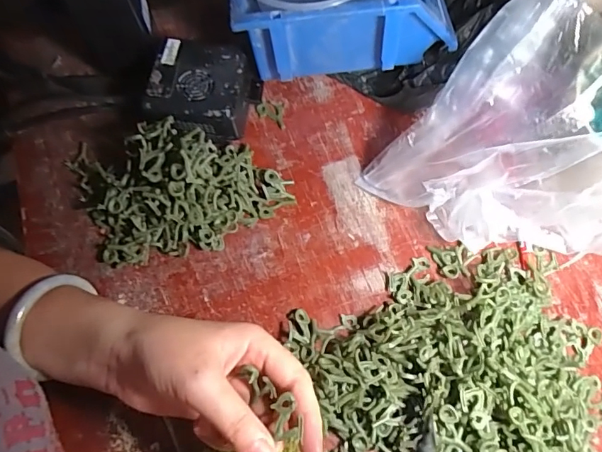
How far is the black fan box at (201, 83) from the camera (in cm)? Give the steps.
Endpoints: (152, 66), (260, 99)
Physical span ≈ 10.0 cm
Span in pixels = √((260 - 152)² + (99 - 66)²) = 113 px
Focal length ≈ 460 px
Distance from the camera = focal length × physical span / span in pixels = 460 × 10.0 / 113 = 40.7 cm
